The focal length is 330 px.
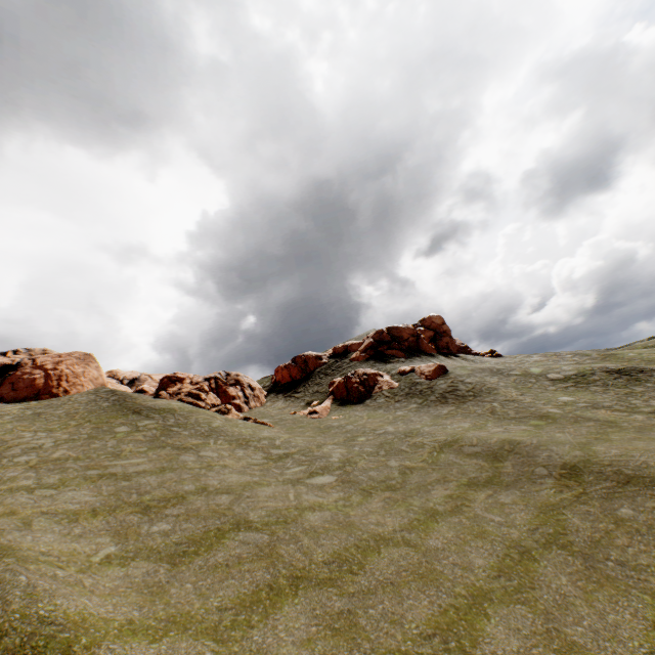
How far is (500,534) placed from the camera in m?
10.7

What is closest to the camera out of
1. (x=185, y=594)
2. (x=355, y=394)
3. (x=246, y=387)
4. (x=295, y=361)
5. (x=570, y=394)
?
(x=185, y=594)

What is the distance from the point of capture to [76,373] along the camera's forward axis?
1264 inches

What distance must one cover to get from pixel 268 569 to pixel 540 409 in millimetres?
22068

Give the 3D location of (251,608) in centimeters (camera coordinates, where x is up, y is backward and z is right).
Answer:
(-655, -764, -178)

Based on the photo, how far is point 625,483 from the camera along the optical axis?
12305 mm

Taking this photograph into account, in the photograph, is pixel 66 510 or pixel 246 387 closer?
pixel 66 510

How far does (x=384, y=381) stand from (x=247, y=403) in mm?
16115

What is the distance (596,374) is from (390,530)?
92.9ft

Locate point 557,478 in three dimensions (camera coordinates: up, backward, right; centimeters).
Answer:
(-628, -1362, 955)

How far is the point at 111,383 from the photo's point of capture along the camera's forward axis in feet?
190

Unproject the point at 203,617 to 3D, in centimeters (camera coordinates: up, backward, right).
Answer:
(-636, -718, -273)

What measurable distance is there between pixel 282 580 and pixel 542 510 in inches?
374

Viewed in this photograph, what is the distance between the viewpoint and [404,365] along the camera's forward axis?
37812mm

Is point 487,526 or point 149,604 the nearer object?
point 149,604

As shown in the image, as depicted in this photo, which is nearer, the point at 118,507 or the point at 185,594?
the point at 185,594

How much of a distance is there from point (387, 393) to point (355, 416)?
5.01 metres

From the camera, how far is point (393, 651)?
662 centimetres

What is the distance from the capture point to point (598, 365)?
1207 inches

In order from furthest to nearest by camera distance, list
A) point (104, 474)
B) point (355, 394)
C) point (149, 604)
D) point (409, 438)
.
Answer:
1. point (355, 394)
2. point (409, 438)
3. point (104, 474)
4. point (149, 604)

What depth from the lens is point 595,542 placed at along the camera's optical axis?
9.81m

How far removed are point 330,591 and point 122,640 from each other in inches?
179

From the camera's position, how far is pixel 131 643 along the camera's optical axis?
600 centimetres
